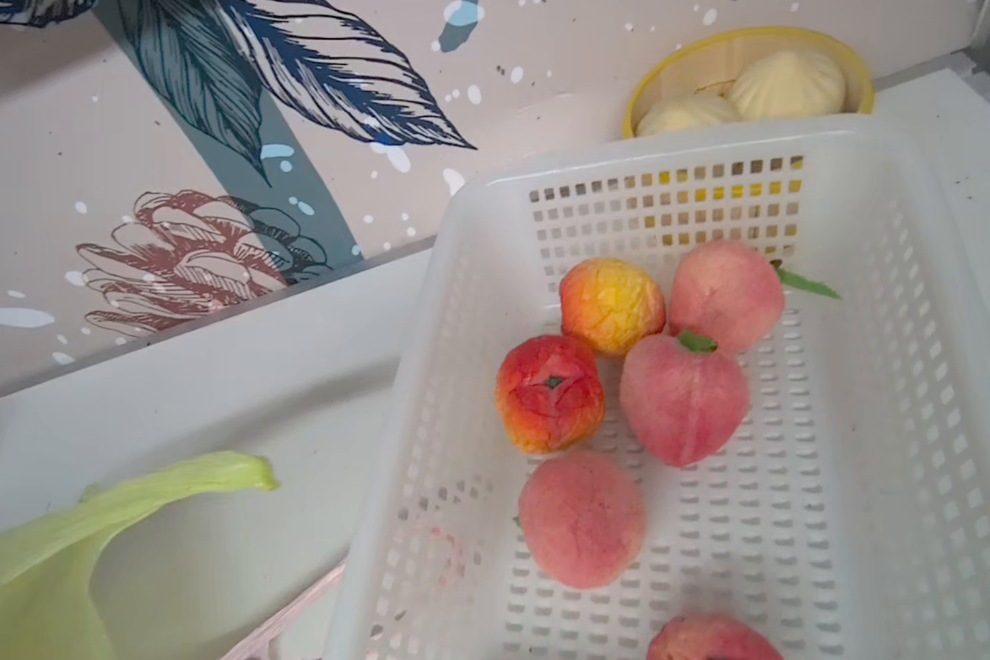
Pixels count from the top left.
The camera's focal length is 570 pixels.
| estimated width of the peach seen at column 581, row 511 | 63 millimetres |
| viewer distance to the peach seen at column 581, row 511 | 284 millimetres |
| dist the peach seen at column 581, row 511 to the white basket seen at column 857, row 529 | 145 millimetres |
